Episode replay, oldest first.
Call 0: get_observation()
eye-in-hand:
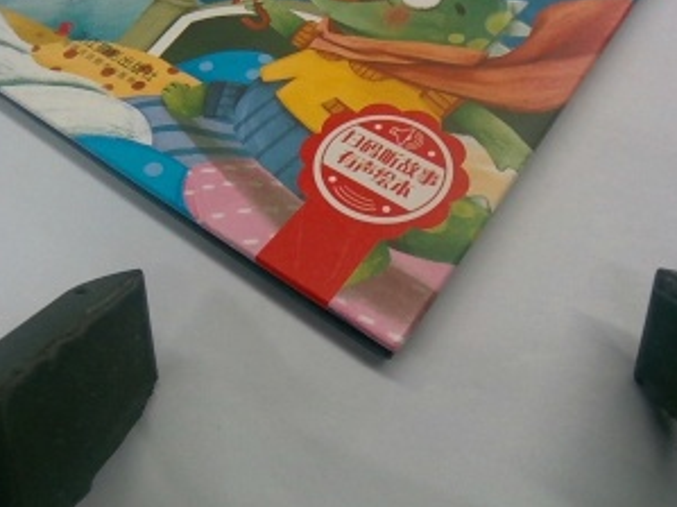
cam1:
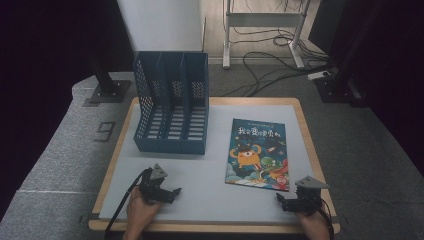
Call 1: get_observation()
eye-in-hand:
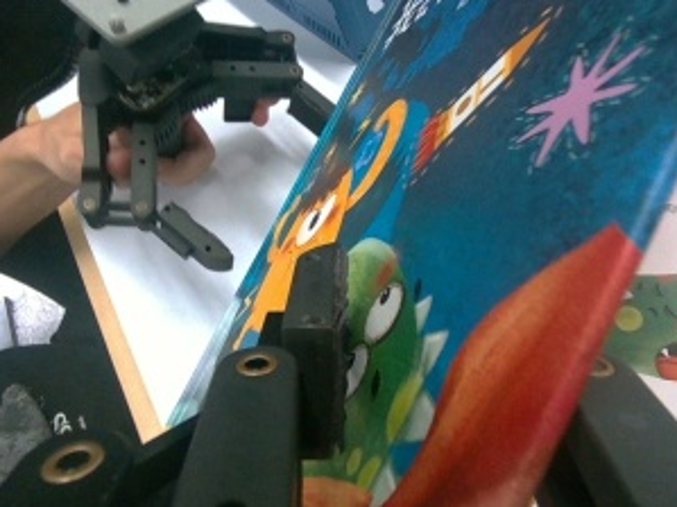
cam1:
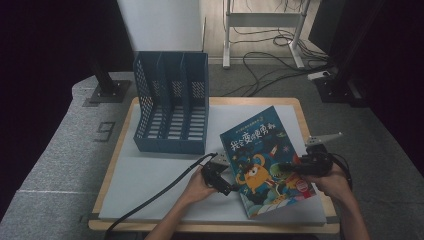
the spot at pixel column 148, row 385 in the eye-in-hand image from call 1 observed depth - 29.0 centimeters
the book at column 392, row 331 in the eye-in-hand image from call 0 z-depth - 9.4 centimeters
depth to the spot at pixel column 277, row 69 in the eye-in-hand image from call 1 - 26.7 centimeters
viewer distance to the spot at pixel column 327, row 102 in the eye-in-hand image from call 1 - 27.1 centimeters
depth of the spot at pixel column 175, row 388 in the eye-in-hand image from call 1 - 28.1 centimeters
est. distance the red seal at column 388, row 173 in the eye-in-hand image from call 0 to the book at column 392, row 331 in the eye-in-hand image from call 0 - 3.8 centimeters
